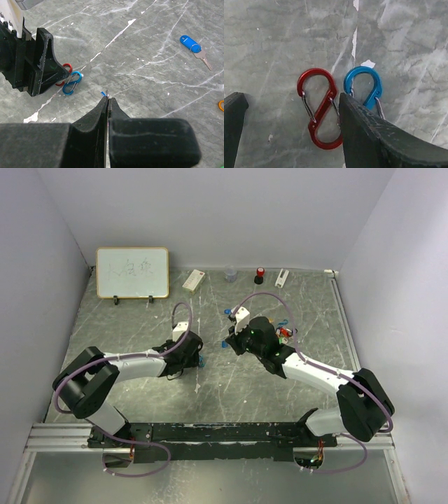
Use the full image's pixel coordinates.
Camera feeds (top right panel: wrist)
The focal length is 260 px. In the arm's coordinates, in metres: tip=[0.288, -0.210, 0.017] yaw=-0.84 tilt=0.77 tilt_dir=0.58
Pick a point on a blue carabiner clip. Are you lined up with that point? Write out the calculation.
Blue carabiner clip: at (363, 87)
Spot straight below the gripper: (302, 98)
Gap right in the picture: about 0.037 m
Gap up in the picture: about 0.006 m
Picture right, in the arm's axes = (cos(yaw), sin(yaw)) = (cos(-0.84), sin(-0.84)) = (0.667, -0.745)
Picture up, in the arm's axes = (-sin(yaw), cos(yaw)) = (0.745, 0.667)
Move = gap right * picture right + gap up * picture up = 0.037 * (0.667, -0.745) + 0.006 * (0.745, 0.667) = (0.029, -0.024) m
Target = tip + move = (0.288, -0.210) + (0.029, -0.024) = (0.317, -0.234) m
Length of the move = sqrt(0.029^2 + (-0.024)^2) = 0.038 m
Lined up (within 0.02 m)? 0.038 >= 0.02, so no
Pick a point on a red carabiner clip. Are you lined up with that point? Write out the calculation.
Red carabiner clip: at (320, 108)
Spot straight below the gripper: (302, 98)
Gap right in the picture: about 0.011 m
Gap up in the picture: about -0.006 m
Picture right, in the arm's axes = (cos(yaw), sin(yaw)) = (cos(-0.84), sin(-0.84)) = (0.667, -0.745)
Picture up, in the arm's axes = (-sin(yaw), cos(yaw)) = (0.745, 0.667)
Move = gap right * picture right + gap up * picture up = 0.011 * (0.667, -0.745) + (-0.006) * (0.745, 0.667) = (0.003, -0.012) m
Target = tip + move = (0.288, -0.210) + (0.003, -0.012) = (0.291, -0.222) m
Length of the move = sqrt(0.003^2 + (-0.012)^2) = 0.012 m
Lined up (within 0.02 m)? 0.012 < 0.02, so yes
